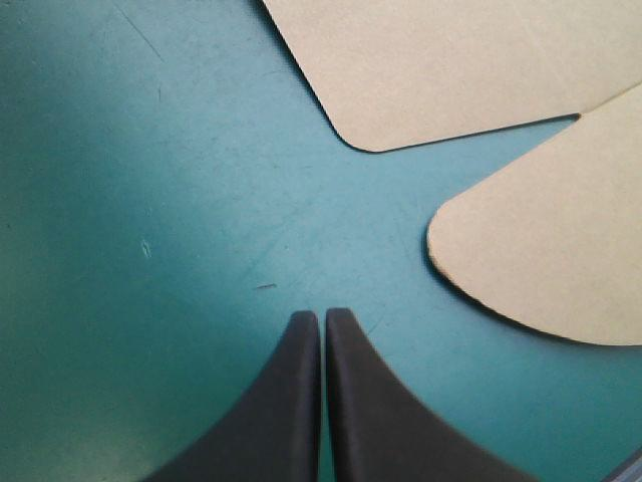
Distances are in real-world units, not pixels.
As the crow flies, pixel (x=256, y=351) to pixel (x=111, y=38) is 15.8 cm.
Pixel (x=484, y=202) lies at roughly 21.1 cm from the camera.
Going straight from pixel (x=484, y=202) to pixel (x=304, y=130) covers 8.4 cm.
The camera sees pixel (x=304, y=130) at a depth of 22.1 cm.
